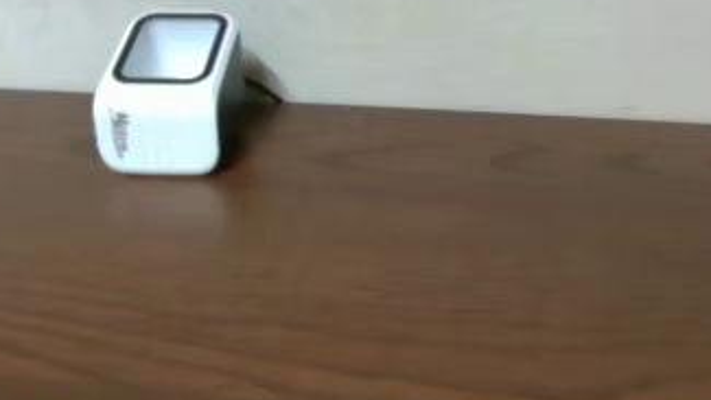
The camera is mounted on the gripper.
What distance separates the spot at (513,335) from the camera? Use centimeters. ~35.2 centimeters
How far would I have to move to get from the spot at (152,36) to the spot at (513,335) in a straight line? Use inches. ~13.9 inches
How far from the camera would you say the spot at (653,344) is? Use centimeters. ~34.1 centimeters
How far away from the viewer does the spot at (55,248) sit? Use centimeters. ~44.6 centimeters
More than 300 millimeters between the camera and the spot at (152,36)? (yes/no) yes
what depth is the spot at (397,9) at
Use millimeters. ~572 millimeters
